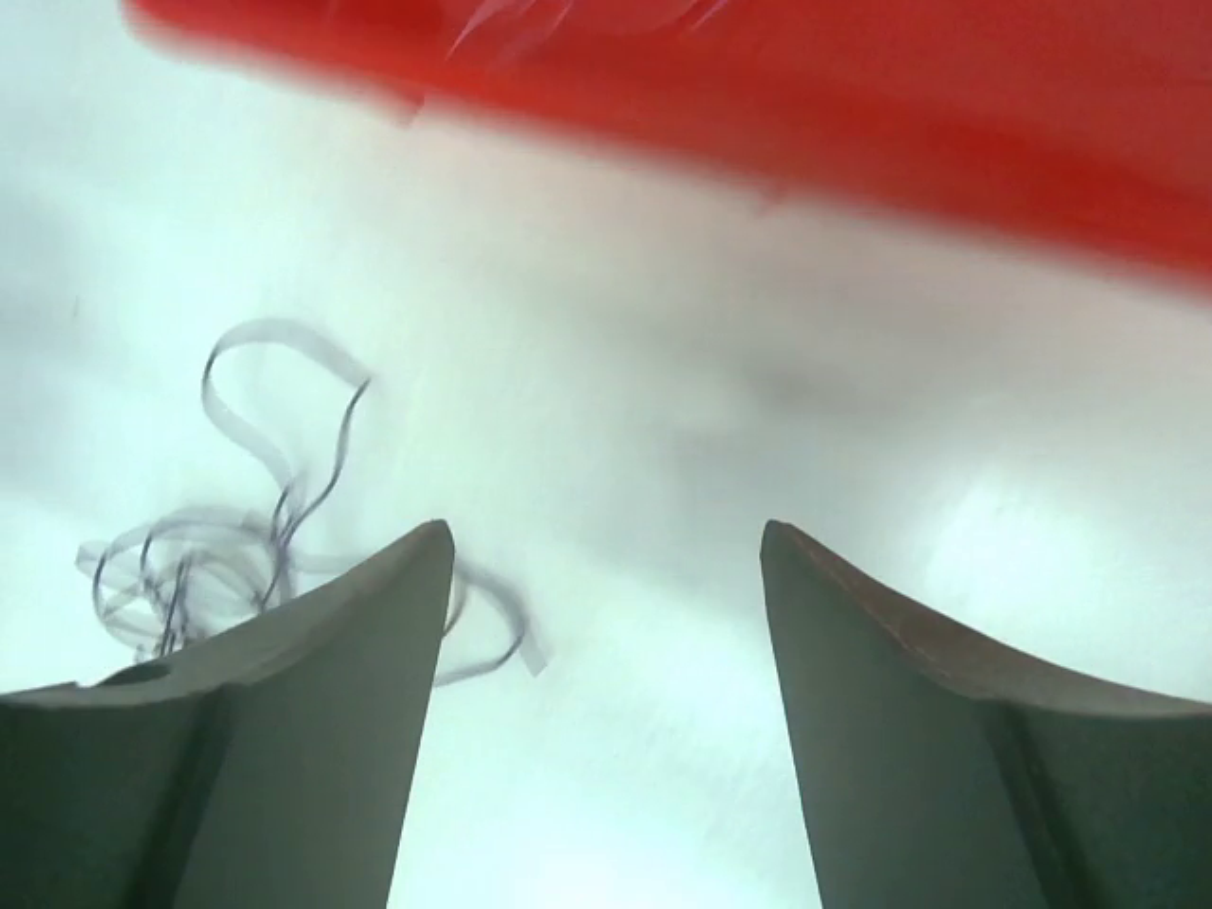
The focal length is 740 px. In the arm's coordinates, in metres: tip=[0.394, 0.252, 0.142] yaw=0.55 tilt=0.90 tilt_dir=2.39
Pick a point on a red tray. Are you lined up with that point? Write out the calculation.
Red tray: pixel (1036, 118)
Where the gripper would land if lowered straight down: (718, 500)
Error right in the image: about 0.103 m
Error up in the image: about 0.124 m
Image right, in the arm's axes = (cos(yaw), sin(yaw)) = (cos(0.55), sin(0.55)) = (0.853, 0.523)
Image up, in the arm's axes = (-sin(yaw), cos(yaw)) = (-0.523, 0.853)
Move = error right * image right + error up * image up = 0.103 * (0.853, 0.523) + 0.124 * (-0.523, 0.853) = (0.023, 0.160) m
Goal = tip + move = (0.394, 0.252) + (0.023, 0.160) = (0.417, 0.412) m
Distance to move = sqrt(0.023^2 + 0.160^2) = 0.162 m
Lined up (within 0.02 m)? 0.162 >= 0.02, so no
